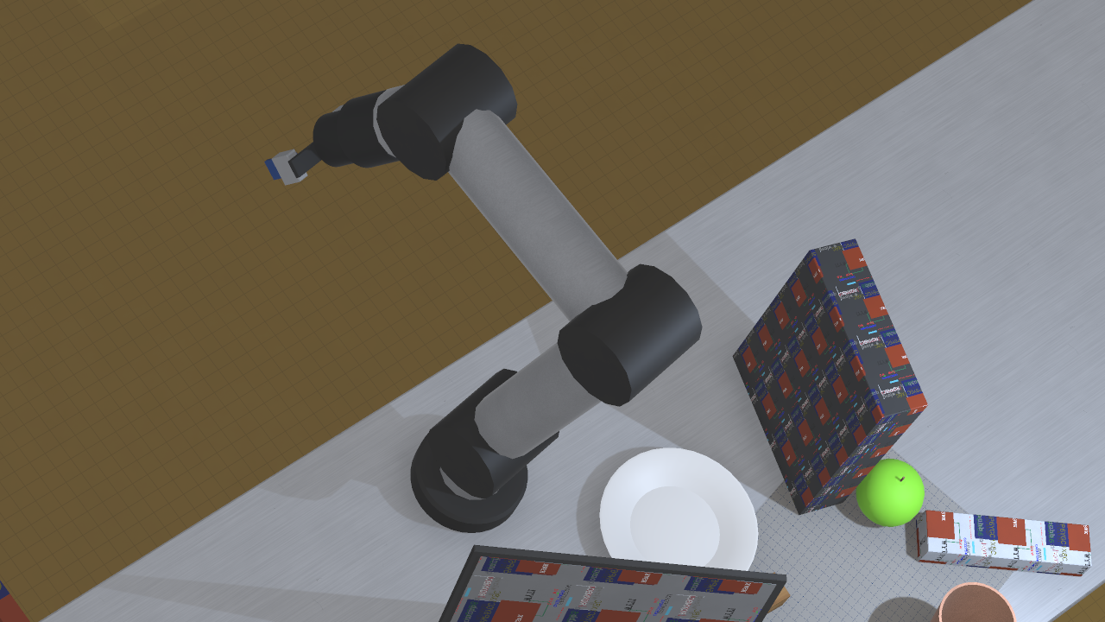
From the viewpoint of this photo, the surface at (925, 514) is 3.92m away.
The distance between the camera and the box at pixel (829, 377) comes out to 3.77m.
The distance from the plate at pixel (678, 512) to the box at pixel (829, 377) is 0.25m.
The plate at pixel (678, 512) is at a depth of 3.88m.
